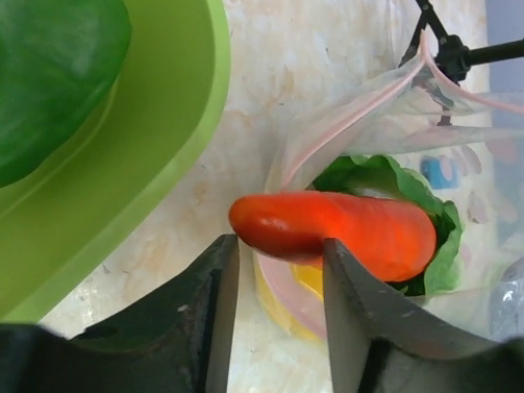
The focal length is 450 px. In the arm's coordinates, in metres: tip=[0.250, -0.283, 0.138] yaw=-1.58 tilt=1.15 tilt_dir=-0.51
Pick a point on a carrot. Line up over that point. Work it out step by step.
Carrot: pixel (283, 222)
Spot straight below the gripper: (277, 249)
Offset right in the picture ≈ -0.007 m
Offset up in the picture ≈ 0.009 m
Picture right, in the arm's axes = (cos(yaw), sin(yaw)) = (cos(-1.58), sin(-1.58)) = (-0.009, -1.000)
Picture up, in the arm's axes = (-sin(yaw), cos(yaw)) = (1.000, -0.009)
Move = offset right × picture right + offset up × picture up = -0.007 × (-0.009, -1.000) + 0.009 × (1.000, -0.009) = (0.009, 0.007) m
Goal = tip + move = (0.250, -0.283) + (0.009, 0.007) = (0.259, -0.276) m
Distance to move = √(0.009² + 0.007²) = 0.011 m
Lined up before moving (within 0.02 m)? 0.011 < 0.02, so yes
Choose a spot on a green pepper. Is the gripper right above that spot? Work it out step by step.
Green pepper: pixel (7, 29)
Spot straight below the gripper: (277, 249)
Offset right in the picture ≈ -0.067 m
Offset up in the picture ≈ 0.070 m
Picture right, in the arm's axes = (cos(yaw), sin(yaw)) = (cos(-1.58), sin(-1.58)) = (-0.009, -1.000)
Picture up, in the arm's axes = (-sin(yaw), cos(yaw)) = (1.000, -0.009)
Move = offset right × picture right + offset up × picture up = -0.067 × (-0.009, -1.000) + 0.070 × (1.000, -0.009) = (0.071, 0.066) m
Goal = tip + move = (0.250, -0.283) + (0.071, 0.066) = (0.321, -0.217) m
Distance to move = √(0.071² + 0.066²) = 0.097 m
Lined up (within 0.02 m)? 0.097 ≥ 0.02, so no
